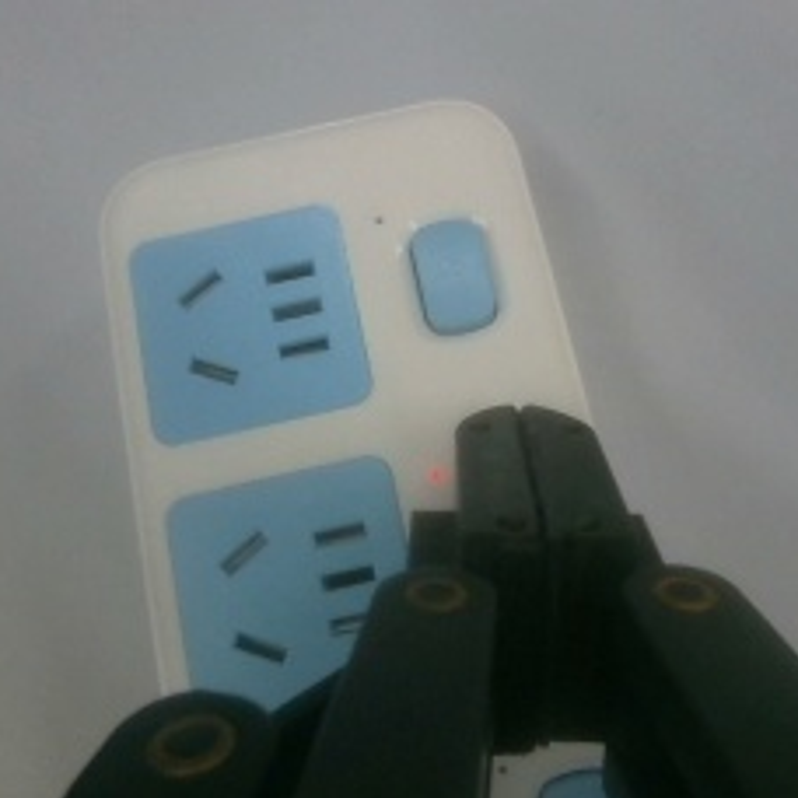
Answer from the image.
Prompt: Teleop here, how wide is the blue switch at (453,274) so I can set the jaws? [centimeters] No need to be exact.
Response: About 1cm

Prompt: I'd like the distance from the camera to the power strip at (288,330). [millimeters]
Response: About 118mm

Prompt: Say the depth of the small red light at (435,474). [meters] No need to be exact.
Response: About 0.11m

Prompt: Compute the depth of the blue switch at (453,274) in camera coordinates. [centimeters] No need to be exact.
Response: About 12cm

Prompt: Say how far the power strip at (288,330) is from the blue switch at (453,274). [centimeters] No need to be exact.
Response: About 3cm

